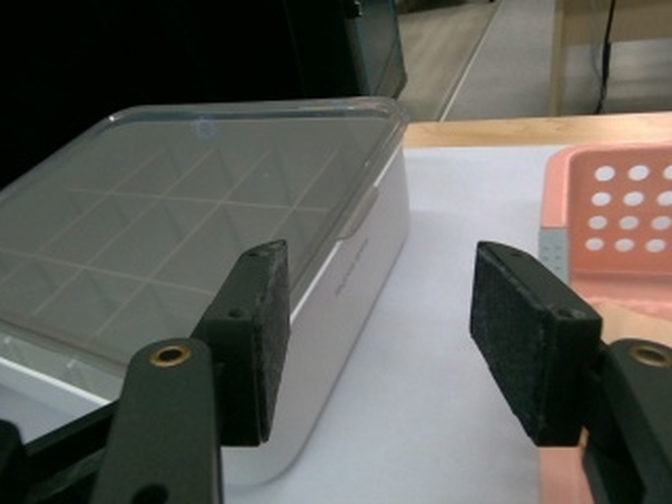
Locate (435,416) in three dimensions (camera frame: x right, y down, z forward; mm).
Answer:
(50, 83, 230)

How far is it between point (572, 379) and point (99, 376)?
195mm

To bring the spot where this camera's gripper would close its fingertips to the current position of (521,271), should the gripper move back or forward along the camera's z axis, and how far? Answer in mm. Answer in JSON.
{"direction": "back", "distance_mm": 26}

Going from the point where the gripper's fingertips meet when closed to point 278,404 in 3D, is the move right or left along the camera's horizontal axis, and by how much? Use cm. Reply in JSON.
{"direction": "left", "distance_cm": 3.6}

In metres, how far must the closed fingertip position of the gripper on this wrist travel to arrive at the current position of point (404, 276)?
0.200

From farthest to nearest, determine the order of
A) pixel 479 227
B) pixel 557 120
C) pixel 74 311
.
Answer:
pixel 557 120, pixel 479 227, pixel 74 311

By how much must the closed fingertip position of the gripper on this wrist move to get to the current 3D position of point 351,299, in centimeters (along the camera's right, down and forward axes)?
(-0.2, 2.0, 14.1)

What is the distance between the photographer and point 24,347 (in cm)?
23.0

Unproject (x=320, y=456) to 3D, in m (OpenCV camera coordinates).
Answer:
(-0.008, 0.103, 0.229)

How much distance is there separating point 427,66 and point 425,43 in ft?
1.196

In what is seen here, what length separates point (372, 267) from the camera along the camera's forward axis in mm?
276

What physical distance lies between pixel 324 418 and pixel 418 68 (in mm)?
2364

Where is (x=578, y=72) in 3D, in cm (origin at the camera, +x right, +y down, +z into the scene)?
(97.0, -71.9, 179.4)

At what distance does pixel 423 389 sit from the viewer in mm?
242

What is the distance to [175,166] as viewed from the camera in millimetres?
377

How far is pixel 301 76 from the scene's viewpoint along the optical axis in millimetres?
1358

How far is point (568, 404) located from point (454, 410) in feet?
0.546

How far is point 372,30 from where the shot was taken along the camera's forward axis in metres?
1.629

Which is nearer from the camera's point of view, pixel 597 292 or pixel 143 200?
pixel 597 292

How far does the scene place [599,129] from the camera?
1.358 ft

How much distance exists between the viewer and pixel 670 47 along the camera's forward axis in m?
1.861

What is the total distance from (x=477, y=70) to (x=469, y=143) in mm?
1918

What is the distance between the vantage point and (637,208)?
23.5 cm

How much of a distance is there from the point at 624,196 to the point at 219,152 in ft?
0.932

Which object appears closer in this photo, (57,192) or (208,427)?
(208,427)

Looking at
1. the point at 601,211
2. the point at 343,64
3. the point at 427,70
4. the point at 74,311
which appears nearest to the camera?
the point at 601,211

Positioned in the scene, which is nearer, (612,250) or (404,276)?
(612,250)
